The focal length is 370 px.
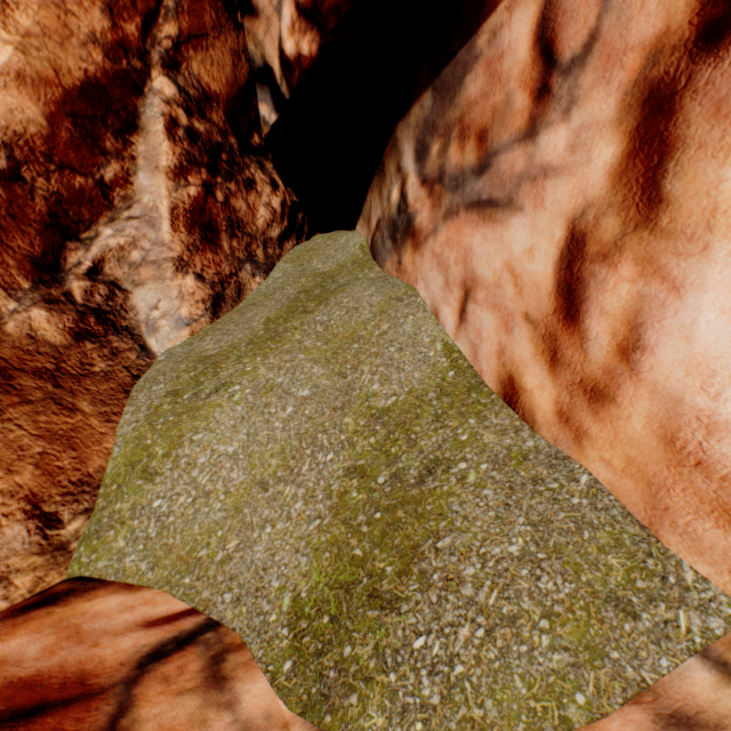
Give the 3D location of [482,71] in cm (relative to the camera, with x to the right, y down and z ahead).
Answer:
(119, -298, 370)

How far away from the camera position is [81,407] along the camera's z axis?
4785 mm

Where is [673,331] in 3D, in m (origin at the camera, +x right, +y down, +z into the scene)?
(1.92, -0.21, 2.28)

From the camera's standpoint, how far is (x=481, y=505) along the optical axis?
3117 millimetres

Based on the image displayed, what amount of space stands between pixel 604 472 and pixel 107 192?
6857mm

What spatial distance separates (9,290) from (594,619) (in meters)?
6.77

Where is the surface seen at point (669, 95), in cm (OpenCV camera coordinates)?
(179, -159, 215)

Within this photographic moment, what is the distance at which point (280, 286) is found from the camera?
25.1ft

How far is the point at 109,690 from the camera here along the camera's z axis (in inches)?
103

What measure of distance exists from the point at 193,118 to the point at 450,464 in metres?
6.22

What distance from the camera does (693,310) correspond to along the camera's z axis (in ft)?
7.10

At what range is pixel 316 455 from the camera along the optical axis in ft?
13.6

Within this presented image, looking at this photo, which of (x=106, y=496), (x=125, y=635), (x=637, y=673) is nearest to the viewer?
(x=637, y=673)

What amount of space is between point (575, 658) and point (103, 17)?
24.7ft

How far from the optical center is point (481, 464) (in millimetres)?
3451

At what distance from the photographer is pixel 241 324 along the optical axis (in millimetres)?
6301

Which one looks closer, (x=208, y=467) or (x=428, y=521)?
(x=428, y=521)

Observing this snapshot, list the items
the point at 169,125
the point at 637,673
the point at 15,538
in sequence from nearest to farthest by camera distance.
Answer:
1. the point at 637,673
2. the point at 15,538
3. the point at 169,125

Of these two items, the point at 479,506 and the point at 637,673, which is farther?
the point at 479,506

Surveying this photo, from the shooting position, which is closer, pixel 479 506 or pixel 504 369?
pixel 479 506

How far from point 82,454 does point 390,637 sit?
163 inches

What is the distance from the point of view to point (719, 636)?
2104 mm

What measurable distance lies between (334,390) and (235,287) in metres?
3.93
